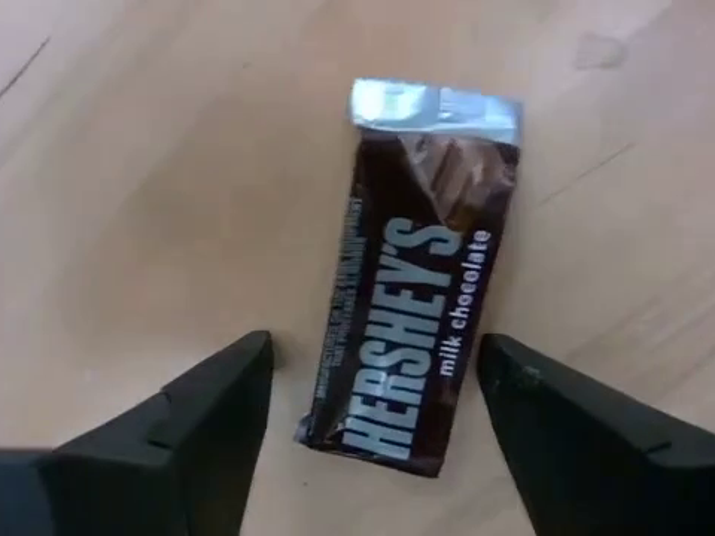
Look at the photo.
- I need to point straight at the chocolate bar at pixel (413,341). How much left/right, how much up/down? Tell me briefly.
- The offset is 4 millimetres to the right and 11 millimetres up.
